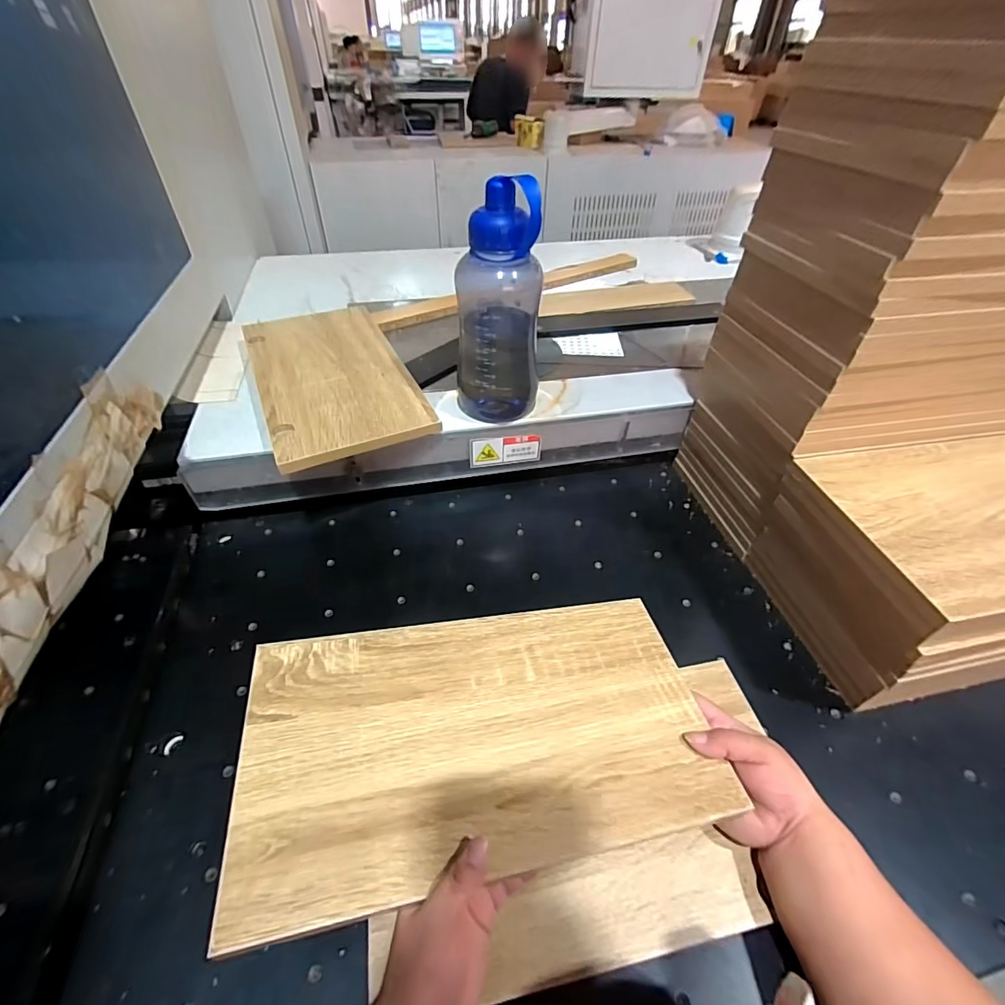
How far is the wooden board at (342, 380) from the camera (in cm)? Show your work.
Opposite edges: (274, 459), (436, 413)
True span ≈ 24.1 cm
Span in pixels = √((436 - 274)² + (459 - 413)²) = 168 px
Focal length ≈ 470 px
Distance = focal length × true span / span in pixels = 470 × 24.1 / 168 = 67.4 cm
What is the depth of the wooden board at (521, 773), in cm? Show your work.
Opposite edges: (209, 933), (745, 792)
True span ≈ 44.2 cm
Span in pixels = √((745 - 209)² + (933 - 792)²) = 554 px
Distance = focal length × true span / span in pixels = 470 × 44.2 / 554 = 37.5 cm
